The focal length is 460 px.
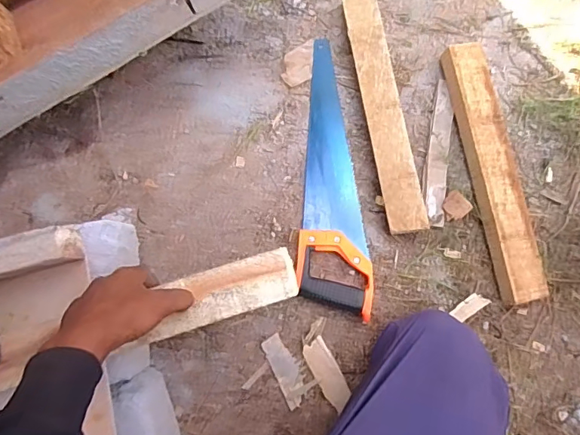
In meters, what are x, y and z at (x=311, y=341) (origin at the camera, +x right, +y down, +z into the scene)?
(0.034, 0.181, 0.697)

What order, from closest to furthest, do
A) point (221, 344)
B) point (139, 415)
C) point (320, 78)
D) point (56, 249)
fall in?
point (56, 249) → point (139, 415) → point (221, 344) → point (320, 78)

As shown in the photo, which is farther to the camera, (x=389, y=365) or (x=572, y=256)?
(x=572, y=256)

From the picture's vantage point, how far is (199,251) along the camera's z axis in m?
0.72

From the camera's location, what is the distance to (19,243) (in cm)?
53.3

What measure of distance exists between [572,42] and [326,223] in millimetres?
547

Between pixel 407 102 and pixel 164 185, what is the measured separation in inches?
16.51

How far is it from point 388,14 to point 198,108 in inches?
14.76

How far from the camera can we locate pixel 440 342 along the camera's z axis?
1.861ft

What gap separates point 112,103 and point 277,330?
0.44 metres

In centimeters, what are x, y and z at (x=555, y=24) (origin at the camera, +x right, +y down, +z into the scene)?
(47.9, -34.8, 77.5)

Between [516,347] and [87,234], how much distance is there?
0.62 metres

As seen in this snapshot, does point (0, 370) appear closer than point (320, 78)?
Yes

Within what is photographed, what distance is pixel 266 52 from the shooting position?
2.600 ft

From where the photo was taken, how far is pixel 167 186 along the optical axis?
72.4 cm

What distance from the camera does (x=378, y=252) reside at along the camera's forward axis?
28.32 inches

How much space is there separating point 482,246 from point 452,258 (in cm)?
5.1

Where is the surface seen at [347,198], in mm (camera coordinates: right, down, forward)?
(92, -31, 726)

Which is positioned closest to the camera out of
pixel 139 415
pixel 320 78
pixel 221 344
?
pixel 139 415

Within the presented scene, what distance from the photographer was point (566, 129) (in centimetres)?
72.7

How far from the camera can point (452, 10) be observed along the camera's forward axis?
2.596 feet

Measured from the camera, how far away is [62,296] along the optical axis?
57.7 cm
